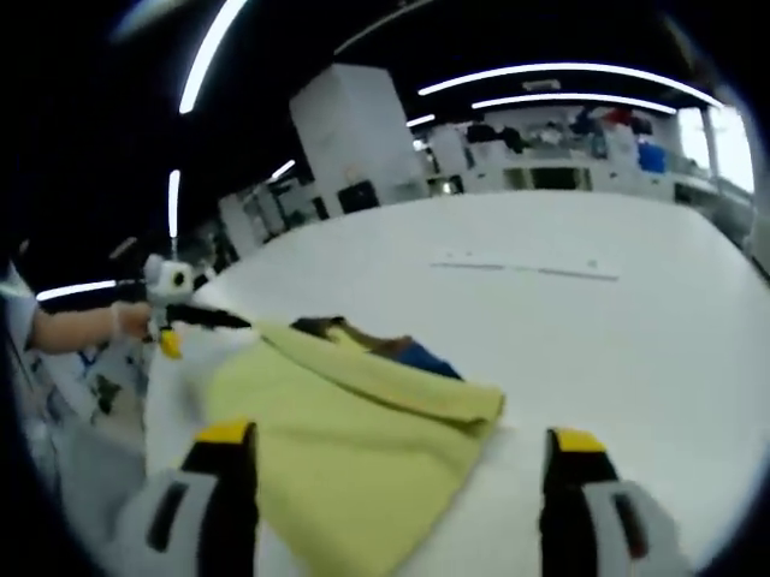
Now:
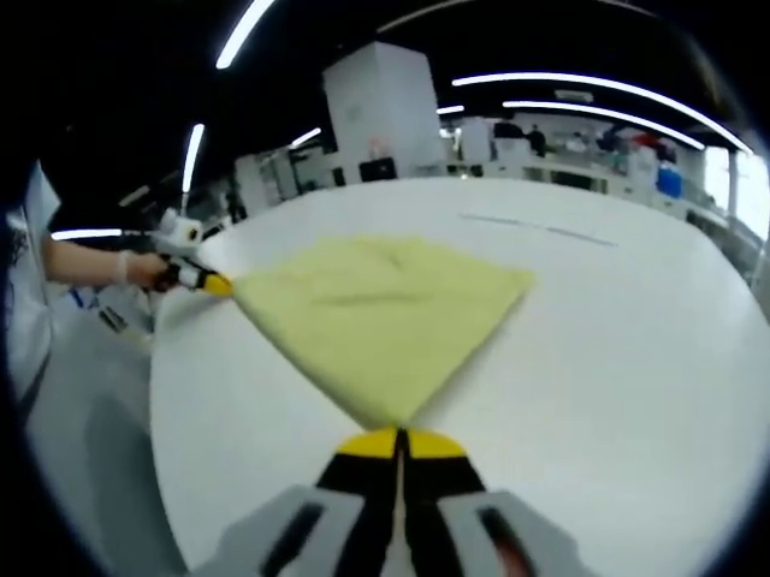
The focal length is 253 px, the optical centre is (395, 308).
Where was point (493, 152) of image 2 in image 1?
[470, 159]
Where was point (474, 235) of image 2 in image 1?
[446, 299]
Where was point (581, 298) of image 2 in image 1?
[578, 406]
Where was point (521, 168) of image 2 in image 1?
[501, 172]
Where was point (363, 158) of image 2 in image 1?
[341, 185]
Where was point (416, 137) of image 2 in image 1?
[390, 156]
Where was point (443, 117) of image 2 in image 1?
[414, 129]
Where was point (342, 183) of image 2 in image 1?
[324, 213]
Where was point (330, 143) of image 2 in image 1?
[306, 174]
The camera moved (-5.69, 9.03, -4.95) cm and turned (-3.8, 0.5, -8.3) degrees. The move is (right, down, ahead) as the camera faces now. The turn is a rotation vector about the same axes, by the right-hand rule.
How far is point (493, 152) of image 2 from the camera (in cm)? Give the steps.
Same point in image 1: (470, 159)
Lens distortion: too large to triangulate
Depth by eye: about 205.4 cm
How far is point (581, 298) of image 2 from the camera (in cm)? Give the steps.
Same point in image 1: (578, 406)
Lens distortion: too large to triangulate
Depth by eye: about 19.5 cm
